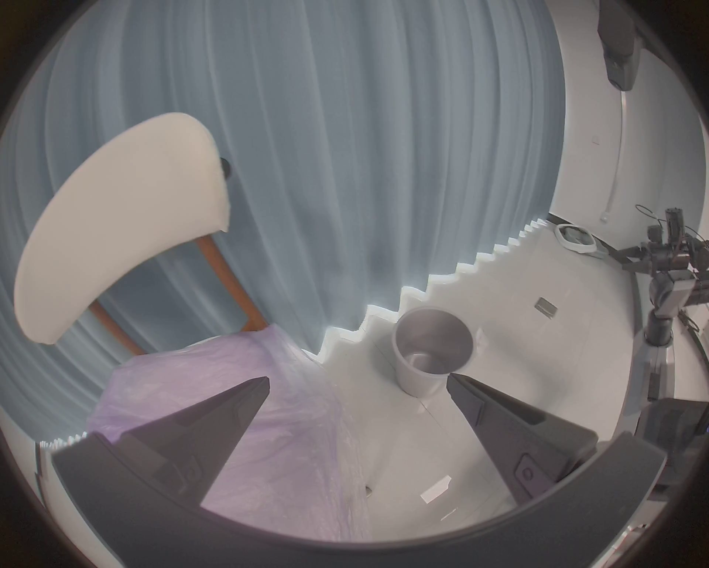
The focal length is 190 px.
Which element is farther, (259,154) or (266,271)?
(266,271)

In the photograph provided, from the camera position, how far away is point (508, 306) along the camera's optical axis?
0.761 metres

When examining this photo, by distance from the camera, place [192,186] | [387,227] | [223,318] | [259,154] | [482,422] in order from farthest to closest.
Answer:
[387,227] > [223,318] > [259,154] > [192,186] > [482,422]

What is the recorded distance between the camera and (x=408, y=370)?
430 mm

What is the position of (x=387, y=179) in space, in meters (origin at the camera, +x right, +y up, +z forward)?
(0.093, 0.304, 0.507)

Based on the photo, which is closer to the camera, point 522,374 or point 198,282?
point 198,282

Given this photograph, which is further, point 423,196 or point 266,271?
point 423,196

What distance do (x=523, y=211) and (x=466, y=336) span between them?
1160 millimetres

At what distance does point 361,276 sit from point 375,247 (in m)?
0.114

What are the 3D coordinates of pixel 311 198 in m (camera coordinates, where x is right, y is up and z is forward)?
(-0.108, 0.214, 0.449)

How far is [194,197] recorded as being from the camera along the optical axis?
157mm

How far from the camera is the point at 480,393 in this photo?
0.209 ft

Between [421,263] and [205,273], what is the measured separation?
78.2cm

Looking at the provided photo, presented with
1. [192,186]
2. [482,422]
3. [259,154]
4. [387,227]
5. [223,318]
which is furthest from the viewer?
[387,227]

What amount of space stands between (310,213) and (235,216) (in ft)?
0.617

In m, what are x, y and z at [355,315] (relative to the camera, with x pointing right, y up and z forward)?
(0.002, -0.113, 0.693)

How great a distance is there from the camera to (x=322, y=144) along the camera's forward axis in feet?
1.189

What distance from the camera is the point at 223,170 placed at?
16.1cm

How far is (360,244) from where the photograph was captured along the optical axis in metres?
0.633

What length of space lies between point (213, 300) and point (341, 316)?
43.7cm

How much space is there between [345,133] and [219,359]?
54.5 cm

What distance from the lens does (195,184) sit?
0.149 meters

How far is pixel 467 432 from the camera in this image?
43.2cm
